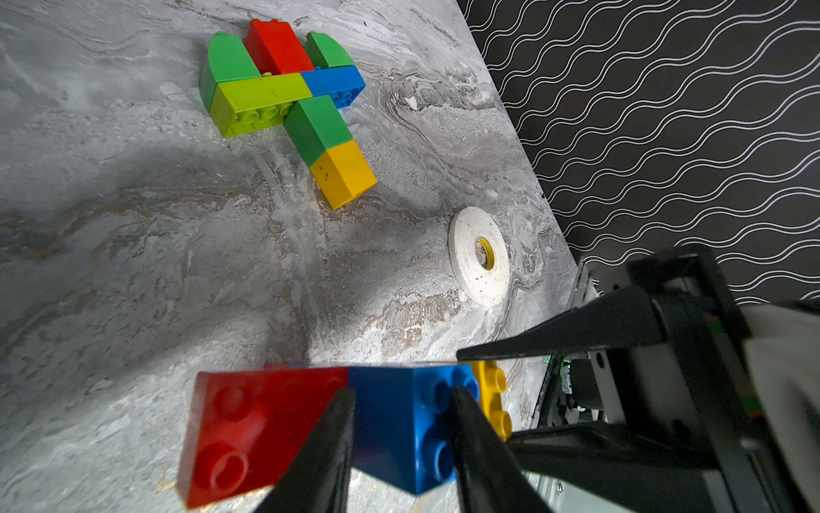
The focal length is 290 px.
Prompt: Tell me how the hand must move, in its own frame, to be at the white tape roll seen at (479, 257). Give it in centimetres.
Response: Right by 9.9cm, down by 9.6cm and forward by 26.3cm.

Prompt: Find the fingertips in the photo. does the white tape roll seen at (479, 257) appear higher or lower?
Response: Higher.

